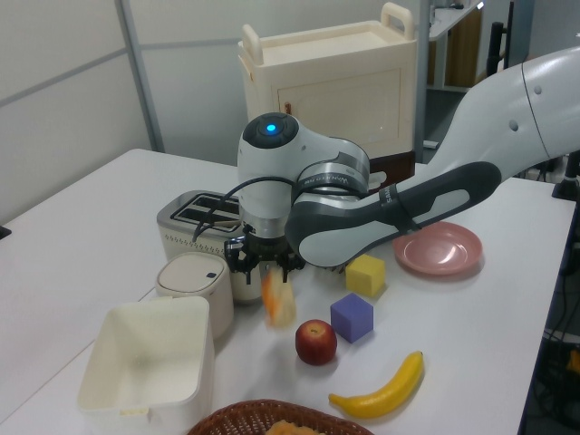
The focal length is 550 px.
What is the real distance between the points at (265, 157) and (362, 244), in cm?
15.9
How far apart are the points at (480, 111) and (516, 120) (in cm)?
3.8
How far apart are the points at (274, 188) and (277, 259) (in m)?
0.208
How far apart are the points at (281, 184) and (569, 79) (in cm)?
34.6
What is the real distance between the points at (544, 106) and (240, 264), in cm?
53.3
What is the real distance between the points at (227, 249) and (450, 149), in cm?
41.2
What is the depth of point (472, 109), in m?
0.601
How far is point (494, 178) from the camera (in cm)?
59.4
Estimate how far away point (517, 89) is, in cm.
57.5
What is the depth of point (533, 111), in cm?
56.6
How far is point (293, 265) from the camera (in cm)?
93.1
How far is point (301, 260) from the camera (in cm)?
91.3
